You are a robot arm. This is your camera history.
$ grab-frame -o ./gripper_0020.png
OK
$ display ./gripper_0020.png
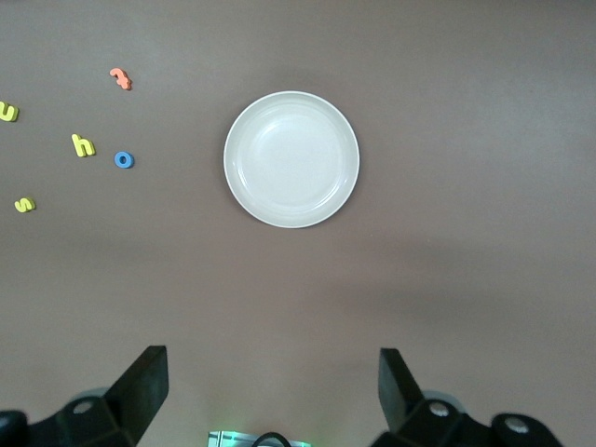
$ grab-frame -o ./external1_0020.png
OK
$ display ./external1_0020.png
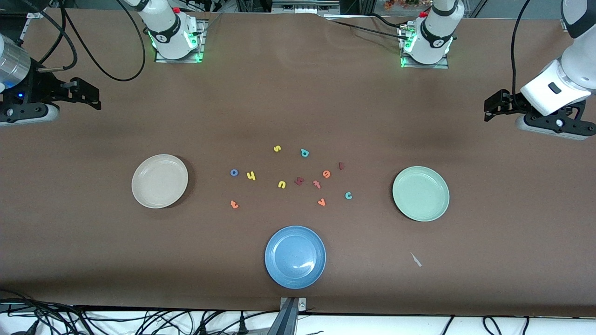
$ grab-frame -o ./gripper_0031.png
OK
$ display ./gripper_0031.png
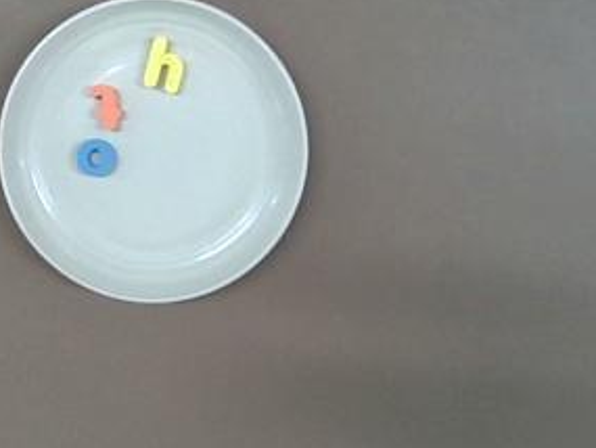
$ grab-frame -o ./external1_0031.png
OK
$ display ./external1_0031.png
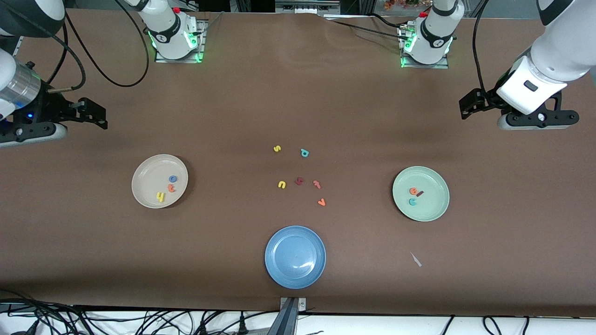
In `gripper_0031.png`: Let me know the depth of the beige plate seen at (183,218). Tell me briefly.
Close to 54.1 centimetres.
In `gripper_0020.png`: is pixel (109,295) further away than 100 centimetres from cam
Nope
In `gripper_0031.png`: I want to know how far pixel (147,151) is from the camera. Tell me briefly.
It's 52.9 centimetres away.
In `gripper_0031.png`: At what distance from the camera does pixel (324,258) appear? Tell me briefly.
About 56.6 centimetres from the camera.
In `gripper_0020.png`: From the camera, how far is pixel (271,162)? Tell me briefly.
Its depth is about 54.8 centimetres.
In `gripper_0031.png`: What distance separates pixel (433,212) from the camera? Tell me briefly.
Somewhere near 57.0 centimetres.
